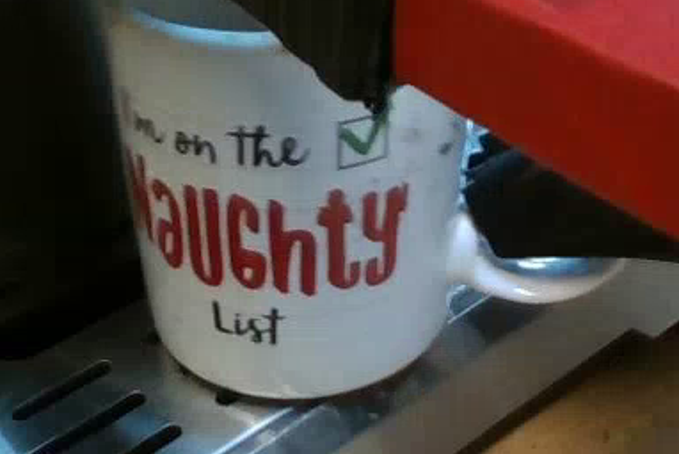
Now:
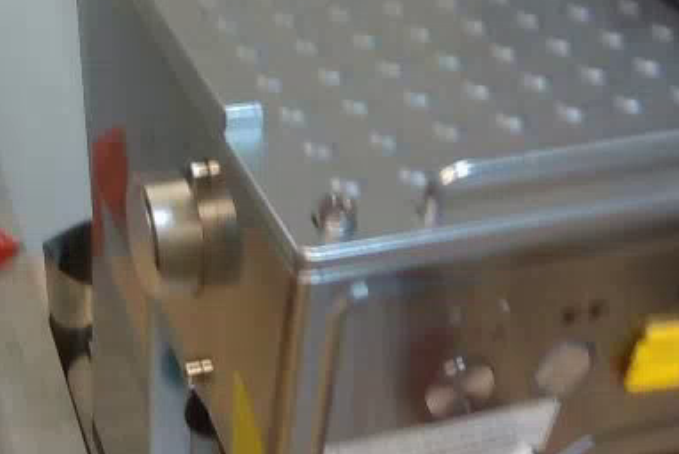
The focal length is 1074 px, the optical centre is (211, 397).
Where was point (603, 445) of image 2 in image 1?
out of view
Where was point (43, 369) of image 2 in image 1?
out of view
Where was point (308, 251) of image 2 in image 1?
out of view
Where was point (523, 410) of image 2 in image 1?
out of view
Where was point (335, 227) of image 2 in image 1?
out of view
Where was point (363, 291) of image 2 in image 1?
out of view
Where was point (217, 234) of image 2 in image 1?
out of view
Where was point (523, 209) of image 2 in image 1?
out of view
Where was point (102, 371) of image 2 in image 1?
out of view
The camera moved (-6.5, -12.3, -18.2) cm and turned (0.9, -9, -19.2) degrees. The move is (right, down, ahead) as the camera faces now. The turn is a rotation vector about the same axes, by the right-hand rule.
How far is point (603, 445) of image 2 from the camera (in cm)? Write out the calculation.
Match in image 1: out of view, so can't triangulate
Estimated depth ≈ 31.9 cm
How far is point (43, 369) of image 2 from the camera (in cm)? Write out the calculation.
Match in image 1: out of view, so can't triangulate
Estimated depth ≈ 60.5 cm
